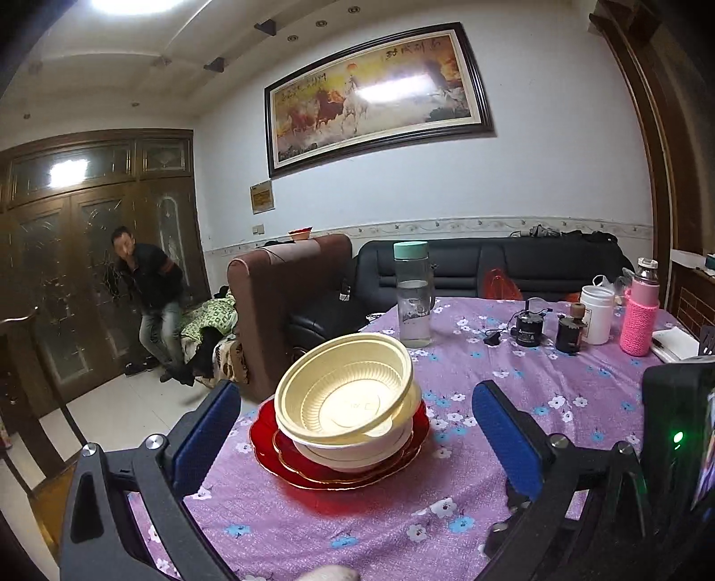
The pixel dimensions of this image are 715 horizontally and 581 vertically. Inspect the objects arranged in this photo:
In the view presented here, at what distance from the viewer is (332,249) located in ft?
6.20

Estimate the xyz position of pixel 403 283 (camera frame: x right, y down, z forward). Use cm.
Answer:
(9.1, -3.4, 53.5)

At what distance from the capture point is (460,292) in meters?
1.53

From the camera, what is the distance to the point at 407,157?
5.697 ft

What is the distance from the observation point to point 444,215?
1.75 m

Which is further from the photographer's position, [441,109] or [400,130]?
[400,130]

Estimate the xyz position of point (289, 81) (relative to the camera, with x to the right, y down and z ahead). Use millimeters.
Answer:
(-640, -2064, 1922)

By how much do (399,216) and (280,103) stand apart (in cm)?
162.7

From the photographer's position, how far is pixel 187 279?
2869 millimetres

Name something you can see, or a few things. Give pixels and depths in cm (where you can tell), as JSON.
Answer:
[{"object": "cream bowl", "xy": [346, 397], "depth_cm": 30.4}, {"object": "pink sleeved flask", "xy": [641, 308]}, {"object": "white bowl", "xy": [357, 452], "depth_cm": 22.1}, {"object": "water bottle", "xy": [413, 294]}, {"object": "man", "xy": [151, 294]}, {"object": "white cup", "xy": [597, 315]}]

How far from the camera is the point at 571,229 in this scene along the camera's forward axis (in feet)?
4.43

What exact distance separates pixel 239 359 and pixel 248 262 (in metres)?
0.61

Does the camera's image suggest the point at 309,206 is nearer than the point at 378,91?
No

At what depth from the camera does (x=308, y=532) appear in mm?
184

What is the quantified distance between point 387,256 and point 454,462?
5.255 ft

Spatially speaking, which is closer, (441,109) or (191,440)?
(191,440)

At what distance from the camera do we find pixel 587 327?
0.42 metres

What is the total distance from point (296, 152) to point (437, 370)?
7.470 feet
